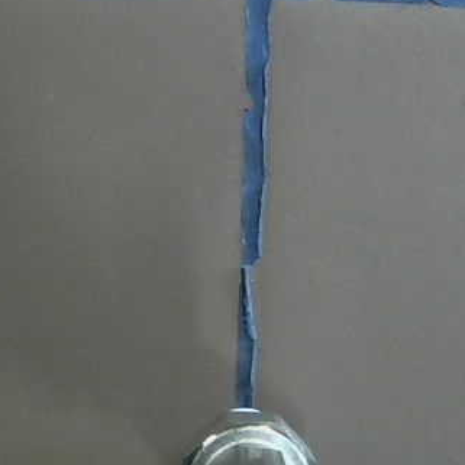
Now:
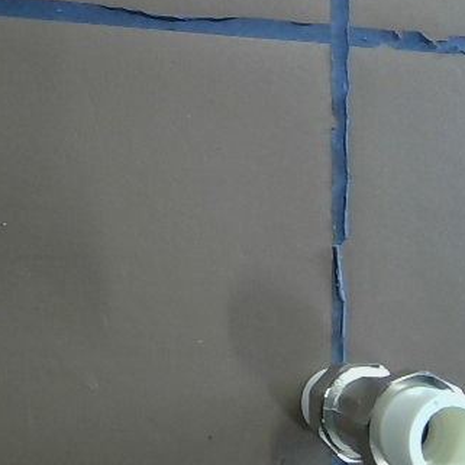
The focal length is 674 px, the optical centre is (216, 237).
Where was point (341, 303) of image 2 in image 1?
[250, 342]
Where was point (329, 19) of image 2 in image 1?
out of view
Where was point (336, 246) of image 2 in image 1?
[246, 268]
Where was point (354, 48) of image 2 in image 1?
[278, 0]
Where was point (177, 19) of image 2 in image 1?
out of view
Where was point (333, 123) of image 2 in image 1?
[247, 103]
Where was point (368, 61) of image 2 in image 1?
[298, 17]
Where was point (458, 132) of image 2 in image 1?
[422, 112]
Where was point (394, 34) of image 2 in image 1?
out of view
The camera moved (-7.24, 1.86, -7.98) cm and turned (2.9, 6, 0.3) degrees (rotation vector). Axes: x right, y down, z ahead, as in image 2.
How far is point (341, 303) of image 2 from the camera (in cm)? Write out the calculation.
Same point in image 1: (250, 342)
Lens distortion: small
Without the rotation = (250, 342) rotated by (-2.9, -6, -0.3) degrees = (180, 377)
Shift in x = 180 - 341 = -161 px
Pixels from centre = 180 - 216 = -36 px
Depth = (focal length * move right - pixels from centre * move ahead) / shift = (674 * (-7.24) - (-36) * (-7.98)) / (-161) = (-4879.76 - 287.28) / (-161) = -5167.04 / (-161) = 32.1 cm
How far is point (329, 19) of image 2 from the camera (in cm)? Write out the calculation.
Same point in image 1: out of view, so can't triangulate
Depth by eye ~ 33.5 cm
